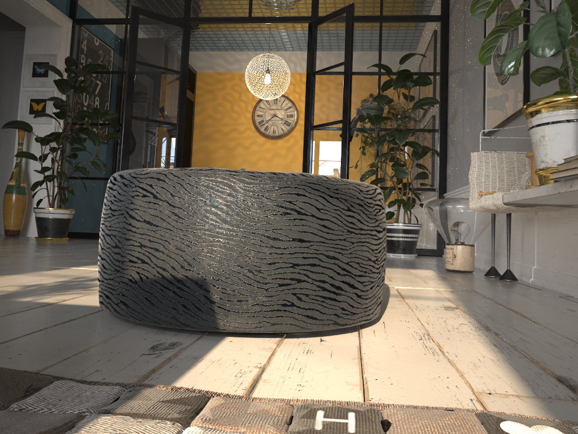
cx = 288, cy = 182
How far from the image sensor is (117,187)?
111 cm

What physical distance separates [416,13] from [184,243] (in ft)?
15.3

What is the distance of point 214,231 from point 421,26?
4.60 m

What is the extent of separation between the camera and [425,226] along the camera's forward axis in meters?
4.82

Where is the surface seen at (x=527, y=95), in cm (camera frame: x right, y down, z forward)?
(124, -45, 259)

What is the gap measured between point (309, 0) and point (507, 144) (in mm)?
2968

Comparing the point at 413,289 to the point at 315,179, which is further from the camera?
the point at 413,289

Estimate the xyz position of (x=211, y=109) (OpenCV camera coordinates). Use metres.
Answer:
(-1.23, -1.16, 7.96)

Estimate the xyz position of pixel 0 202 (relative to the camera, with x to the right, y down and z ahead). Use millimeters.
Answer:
(-3251, 222, 5624)

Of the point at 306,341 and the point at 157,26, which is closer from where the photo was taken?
the point at 306,341

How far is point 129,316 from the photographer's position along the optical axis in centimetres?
103

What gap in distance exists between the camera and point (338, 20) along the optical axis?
15.7 feet

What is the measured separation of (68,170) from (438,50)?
4.03 meters

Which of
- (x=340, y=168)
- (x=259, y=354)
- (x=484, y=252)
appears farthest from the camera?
(x=340, y=168)

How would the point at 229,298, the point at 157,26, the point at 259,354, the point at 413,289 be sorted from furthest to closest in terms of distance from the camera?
the point at 157,26, the point at 413,289, the point at 229,298, the point at 259,354

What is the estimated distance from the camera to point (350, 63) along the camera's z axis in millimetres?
4594

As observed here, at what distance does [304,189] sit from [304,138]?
4.05 metres

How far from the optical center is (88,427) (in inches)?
18.8

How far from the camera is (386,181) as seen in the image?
16.1ft

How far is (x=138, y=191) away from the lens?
105 cm

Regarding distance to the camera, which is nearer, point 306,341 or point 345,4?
point 306,341

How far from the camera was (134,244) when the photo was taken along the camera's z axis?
3.38ft

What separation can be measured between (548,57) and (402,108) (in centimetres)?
259
